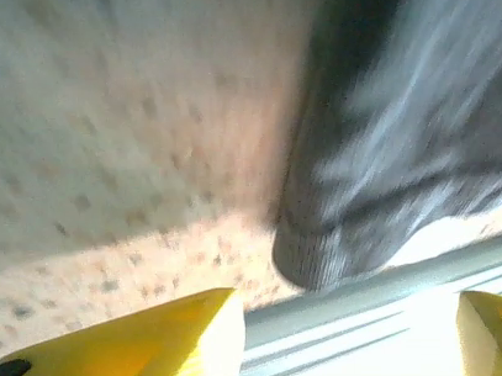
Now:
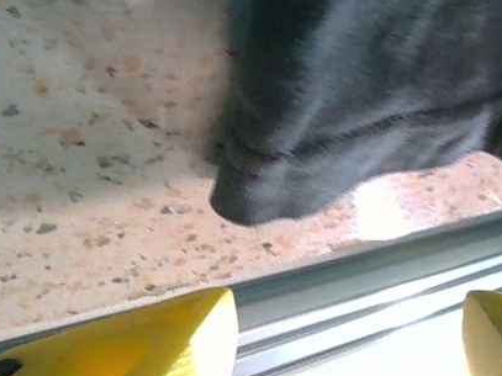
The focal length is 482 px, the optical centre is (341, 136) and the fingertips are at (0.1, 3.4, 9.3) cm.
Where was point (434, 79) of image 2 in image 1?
[485, 139]
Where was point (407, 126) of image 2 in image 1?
[454, 181]
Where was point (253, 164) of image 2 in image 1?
[310, 241]
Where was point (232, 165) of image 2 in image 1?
[291, 242]
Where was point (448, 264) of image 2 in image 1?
[473, 269]
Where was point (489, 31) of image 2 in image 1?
out of view
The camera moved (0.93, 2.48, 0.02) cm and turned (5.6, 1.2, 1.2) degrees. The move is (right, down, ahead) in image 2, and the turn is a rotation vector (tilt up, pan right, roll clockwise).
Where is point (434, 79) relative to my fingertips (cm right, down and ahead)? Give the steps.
Same point in image 1: (485, 139)
Lens distortion: small
Without the rotation = (485, 139) rotated by (-5.6, -1.2, -1.2) degrees = (475, 183)
Disparity in y = 183 - 79 = 104 px
Pixels from centre = 183 - 136 = 47 px
Depth = (focal length · move down - pixels from centre · move ahead) / disparity = (482 · 2.48 - 47 · 0.02) / 104 = (1195.36 - 0.94) / 104 = 1194.42 / 104 = 11.5 cm
Right of the camera = (x - centre x) · depth / focal length = (434 - 341) · 11.5 / 482 = 2.2 cm
Down from the camera = (y - centre y) · depth / focal length = (79 - 136) · 11.5 / 482 = -1.4 cm
From the fingertips = (right, down, depth) - fingertips = (2.2, -1.4, 11.5) - (0.1, 3.4, 9.3) = (2.1, -4.8, 2.2) cm
Between the fingers? no
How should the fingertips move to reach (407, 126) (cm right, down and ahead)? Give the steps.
Same point in image 1: (454, 181)
Lens distortion: small
Without the rotation = (454, 181) rotated by (-5.6, -1.2, -1.2) degrees = (446, 226)
Disparity in y = 226 - 126 = 100 px
Pixels from centre = 226 - 136 = 90 px
Depth = (focal length · move down - pixels from centre · move ahead) / disparity = (482 · 2.48 - 90 · 0.02) / 100 = (1195.36 - 1.8) / 100 = 1193.56 / 100 = 11.9 cm
Right of the camera = (x - centre x) · depth / focal length = (407 - 341) · 11.9 / 482 = 1.6 cm
Down from the camera = (y - centre y) · depth / focal length = (126 - 136) · 11.9 / 482 = -0.2 cm
From the fingertips = (right, down, depth) - fingertips = (1.6, -0.2, 11.9) - (0.1, 3.4, 9.3) = (1.5, -3.6, 2.6) cm
Between the fingers? no
